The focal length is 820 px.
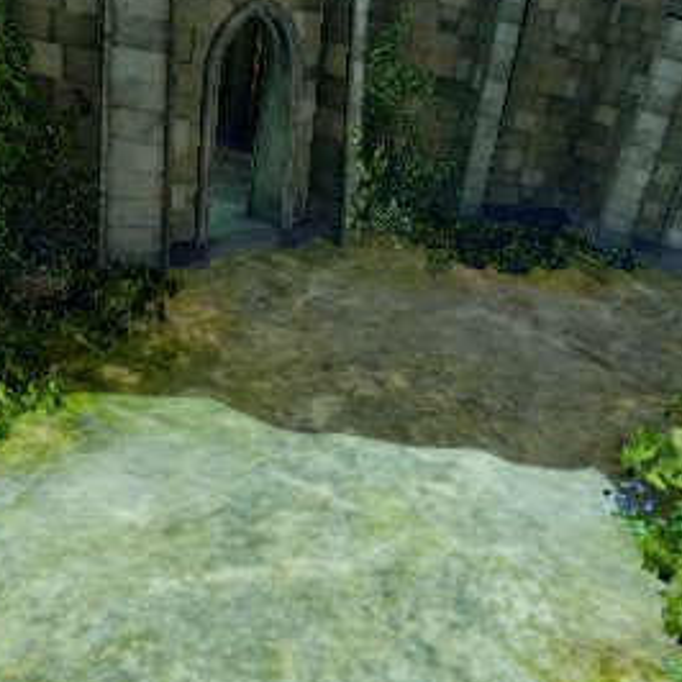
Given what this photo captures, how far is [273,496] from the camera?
847cm

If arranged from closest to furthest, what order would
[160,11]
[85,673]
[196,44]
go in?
1. [85,673]
2. [160,11]
3. [196,44]

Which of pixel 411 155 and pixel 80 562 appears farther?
pixel 411 155

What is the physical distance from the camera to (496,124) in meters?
17.8

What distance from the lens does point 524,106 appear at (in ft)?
61.0

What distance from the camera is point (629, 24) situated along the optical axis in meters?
18.4

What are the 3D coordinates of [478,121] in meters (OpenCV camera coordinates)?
(3.06, -4.65, 17.62)

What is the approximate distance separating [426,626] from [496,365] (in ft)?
20.2

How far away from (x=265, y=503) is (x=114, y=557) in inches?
58.8

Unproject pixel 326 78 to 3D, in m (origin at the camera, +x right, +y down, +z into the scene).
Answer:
(-0.08, -4.53, 14.93)

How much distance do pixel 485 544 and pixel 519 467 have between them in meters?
2.00

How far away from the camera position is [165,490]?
336 inches

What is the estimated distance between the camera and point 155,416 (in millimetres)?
9905

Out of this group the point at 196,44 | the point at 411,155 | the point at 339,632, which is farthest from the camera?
the point at 411,155

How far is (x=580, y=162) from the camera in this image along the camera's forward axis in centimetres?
1975

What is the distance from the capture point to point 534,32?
1791 centimetres

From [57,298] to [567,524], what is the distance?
714 centimetres

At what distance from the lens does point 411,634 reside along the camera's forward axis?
6866 millimetres

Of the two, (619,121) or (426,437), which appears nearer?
(426,437)

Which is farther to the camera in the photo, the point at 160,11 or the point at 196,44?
the point at 196,44

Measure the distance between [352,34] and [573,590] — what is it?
407 inches

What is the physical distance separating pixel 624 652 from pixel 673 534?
2577 mm

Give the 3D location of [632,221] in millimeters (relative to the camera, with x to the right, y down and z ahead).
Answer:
(7021, -2840, 18836)
